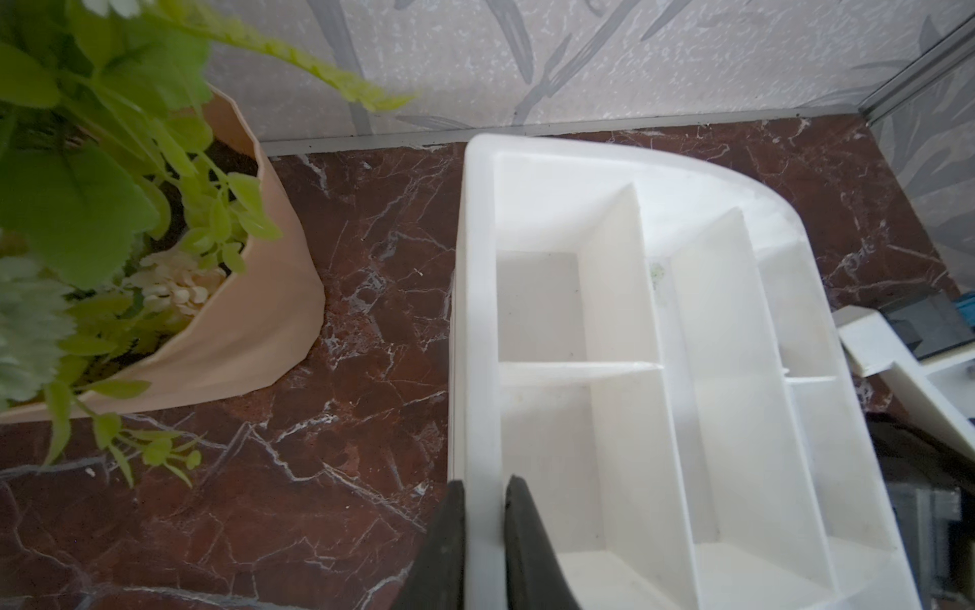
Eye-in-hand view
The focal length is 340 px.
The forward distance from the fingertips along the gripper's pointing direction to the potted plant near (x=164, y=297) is 0.089 metres.
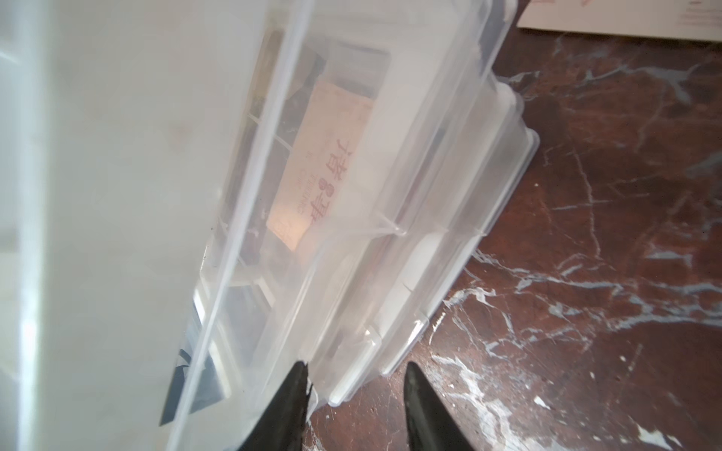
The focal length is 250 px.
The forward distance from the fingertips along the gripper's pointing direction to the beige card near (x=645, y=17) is 0.123 metres.
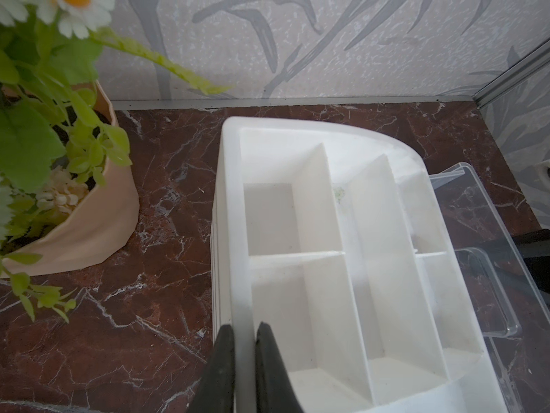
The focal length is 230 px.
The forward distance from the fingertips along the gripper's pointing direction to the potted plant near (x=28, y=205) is 0.076 metres.
